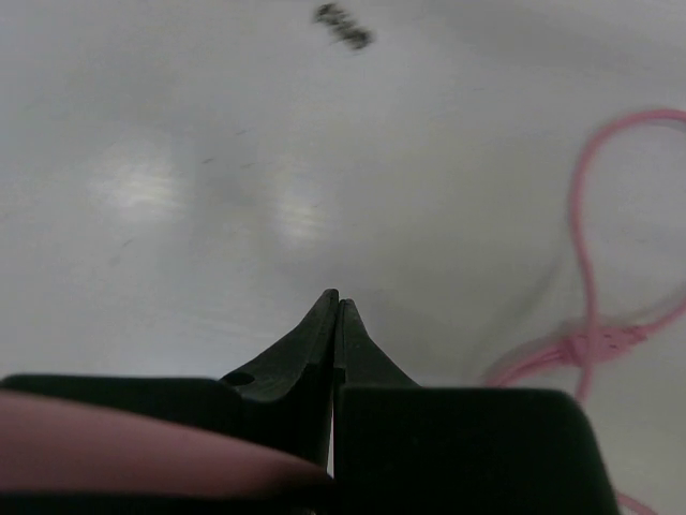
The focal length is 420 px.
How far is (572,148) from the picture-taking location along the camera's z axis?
0.627 ft

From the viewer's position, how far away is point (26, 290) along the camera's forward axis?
0.20 meters

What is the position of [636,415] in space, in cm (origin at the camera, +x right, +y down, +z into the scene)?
(13.1, 7.5, 19.3)

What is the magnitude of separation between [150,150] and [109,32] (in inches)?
2.27

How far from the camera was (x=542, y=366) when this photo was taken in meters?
0.19

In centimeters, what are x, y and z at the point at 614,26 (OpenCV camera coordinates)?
(12.0, -10.4, 19.0)

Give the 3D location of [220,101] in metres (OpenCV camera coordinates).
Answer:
(-0.061, -0.070, 0.192)

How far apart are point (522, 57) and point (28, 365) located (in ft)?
0.89

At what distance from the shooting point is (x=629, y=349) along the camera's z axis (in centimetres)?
19.2

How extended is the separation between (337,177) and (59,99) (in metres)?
0.13

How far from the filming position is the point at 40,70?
0.19 metres

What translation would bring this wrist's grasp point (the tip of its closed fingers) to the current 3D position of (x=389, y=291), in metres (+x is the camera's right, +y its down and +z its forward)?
(0.023, -0.002, 0.044)

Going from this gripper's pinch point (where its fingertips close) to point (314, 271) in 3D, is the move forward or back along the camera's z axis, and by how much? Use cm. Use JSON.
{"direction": "forward", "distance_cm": 4.4}

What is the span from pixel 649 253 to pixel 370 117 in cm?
14.2

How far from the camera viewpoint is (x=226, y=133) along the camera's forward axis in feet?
0.63

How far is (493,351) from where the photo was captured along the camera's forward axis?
193 millimetres

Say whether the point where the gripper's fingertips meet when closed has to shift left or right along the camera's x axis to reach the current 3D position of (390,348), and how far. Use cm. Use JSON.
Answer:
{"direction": "right", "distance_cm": 2.3}

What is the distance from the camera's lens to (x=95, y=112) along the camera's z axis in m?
0.19

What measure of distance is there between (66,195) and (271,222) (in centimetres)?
9.7

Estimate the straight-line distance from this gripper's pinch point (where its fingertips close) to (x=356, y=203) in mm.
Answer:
61

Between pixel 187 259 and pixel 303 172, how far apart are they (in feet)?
0.22

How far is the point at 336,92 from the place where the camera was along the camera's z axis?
0.19 meters
